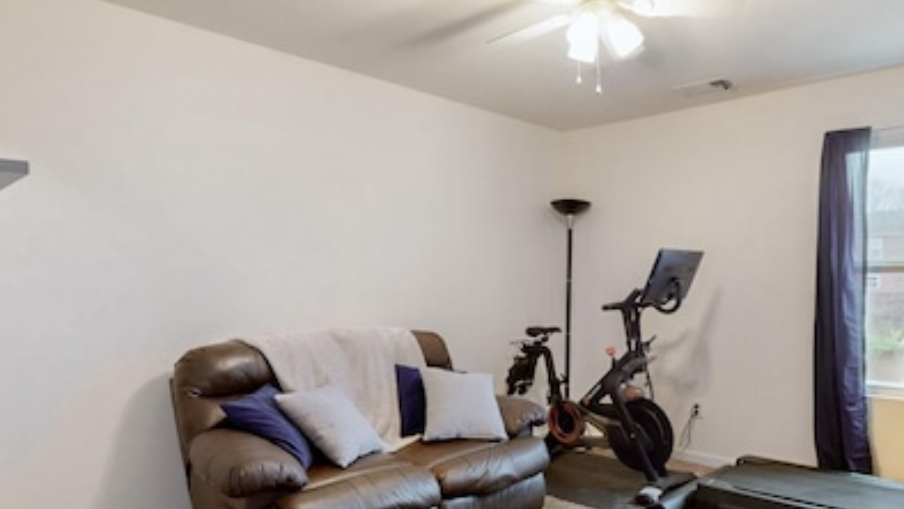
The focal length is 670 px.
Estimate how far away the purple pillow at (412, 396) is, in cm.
355.3
